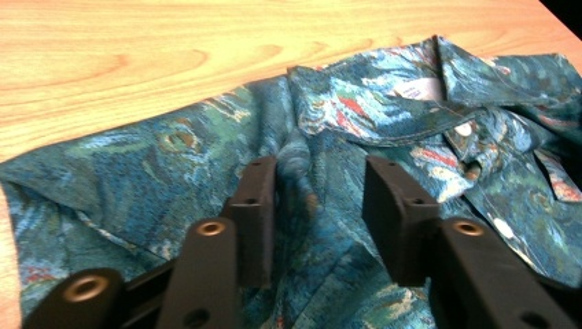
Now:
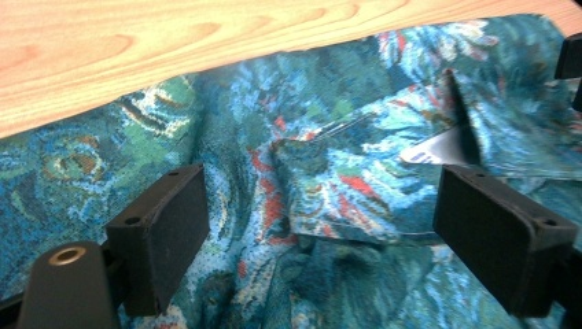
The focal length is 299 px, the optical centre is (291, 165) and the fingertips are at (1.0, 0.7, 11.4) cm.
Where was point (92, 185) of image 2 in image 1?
[195, 157]
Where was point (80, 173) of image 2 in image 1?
[184, 147]
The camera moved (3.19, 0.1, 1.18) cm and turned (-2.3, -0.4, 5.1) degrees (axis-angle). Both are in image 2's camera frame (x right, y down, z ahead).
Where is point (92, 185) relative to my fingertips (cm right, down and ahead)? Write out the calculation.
Same point in image 1: (195, 157)
Lens distortion: small
With the camera's turn undone = (195, 157) rotated by (2.3, 0.4, -5.1) degrees = (196, 153)
Shift in x = 196 - 92 = 104 px
Pixels from centre = 196 - 291 = -95 px
Depth = (focal length * move right - pixels from centre * move ahead) / shift = (299 * 3.19 - (-95) * 1.18) / 104 = (953.81 - (-112.1)) / 104 = 1065.91 / 104 = 10.2 cm
Right of the camera = (x - centre x) * depth / focal length = (92 - 291) * 10.2 / 299 = -6.8 cm
Down from the camera = (y - centre y) * depth / focal length = (185 - 165) * 10.2 / 299 = 0.7 cm
Offset = (right, down, depth) - fingertips = (-6.8, 0.7, 10.2) - (1.0, 0.7, 11.4) = (-7.8, 0.0, -1.2) cm
Between the fingers? no
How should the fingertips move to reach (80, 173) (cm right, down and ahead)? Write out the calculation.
Same point in image 1: (184, 147)
Lens distortion: small
With the camera's turn undone = (184, 147) rotated by (2.3, 0.4, -5.1) degrees = (184, 145)
Shift in x = 184 - 80 = 104 px
Pixels from centre = 184 - 291 = -107 px
Depth = (focal length * move right - pixels from centre * move ahead) / shift = (299 * 3.19 - (-107) * 1.18) / 104 = (953.81 - (-126.26)) / 104 = 1080.07 / 104 = 10.4 cm
Right of the camera = (x - centre x) * depth / focal length = (80 - 291) * 10.4 / 299 = -7.3 cm
Down from the camera = (y - centre y) * depth / focal length = (173 - 165) * 10.4 / 299 = 0.3 cm
Offset = (right, down, depth) - fingertips = (-7.3, 0.3, 10.4) - (1.0, 0.7, 11.4) = (-8.3, -0.4, -1.0) cm
Between the fingers? no
